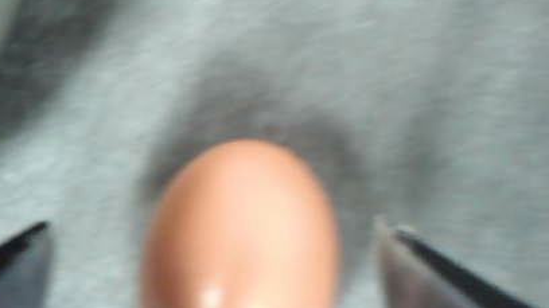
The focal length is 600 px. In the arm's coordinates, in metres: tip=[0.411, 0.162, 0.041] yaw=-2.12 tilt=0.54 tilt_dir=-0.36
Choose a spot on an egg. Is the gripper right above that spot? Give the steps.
Egg: pixel (240, 249)
Going straight down, the gripper lands at: (225, 237)
Error right in the image: about 0.005 m
Error up in the image: about -0.002 m
Image right, in the arm's axes = (cos(yaw), sin(yaw)) = (cos(-2.12), sin(-2.12)) = (-0.522, -0.853)
Image up, in the arm's axes = (-sin(yaw), cos(yaw)) = (0.853, -0.522)
Move = error right * image right + error up * image up = 0.005 * (-0.522, -0.853) + (-0.002) * (0.853, -0.522) = (-0.004, -0.003) m
New position = tip + move = (0.411, 0.162) + (-0.004, -0.003) = (0.407, 0.159) m
Distance to move = sqrt((-0.004)^2 + (-0.003)^2) = 0.005 m
Lined up (within 0.02 m)? 0.005 < 0.02, so yes
